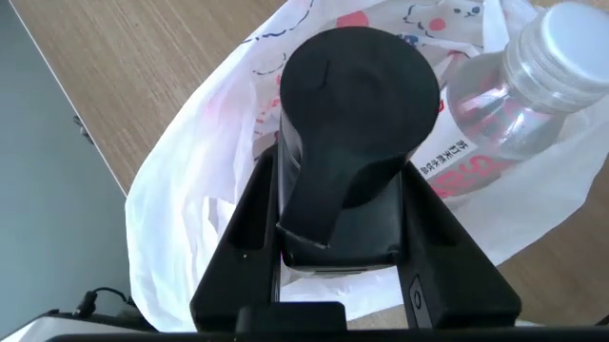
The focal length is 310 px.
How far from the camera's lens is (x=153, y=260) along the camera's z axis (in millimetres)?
176

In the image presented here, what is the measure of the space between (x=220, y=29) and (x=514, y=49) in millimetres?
228

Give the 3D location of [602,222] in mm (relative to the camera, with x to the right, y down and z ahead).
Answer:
(244, 44, 251)

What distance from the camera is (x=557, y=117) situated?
0.426ft

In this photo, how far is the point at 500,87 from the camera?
134 mm

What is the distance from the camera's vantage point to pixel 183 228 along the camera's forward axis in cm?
19.9

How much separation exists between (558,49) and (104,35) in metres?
0.309

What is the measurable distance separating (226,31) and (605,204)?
1.160ft

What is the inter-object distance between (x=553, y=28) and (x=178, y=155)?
0.192 metres

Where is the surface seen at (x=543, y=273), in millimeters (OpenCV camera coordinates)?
(180, 79, 230)

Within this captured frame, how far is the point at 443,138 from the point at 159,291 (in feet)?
0.577

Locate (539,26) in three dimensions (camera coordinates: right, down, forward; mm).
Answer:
(87, -53, 114)

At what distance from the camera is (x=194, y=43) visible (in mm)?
262

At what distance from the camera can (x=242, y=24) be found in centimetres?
27.6

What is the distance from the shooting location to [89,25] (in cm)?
26.0

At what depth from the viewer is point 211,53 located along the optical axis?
0.260 m

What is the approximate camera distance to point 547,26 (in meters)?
0.112
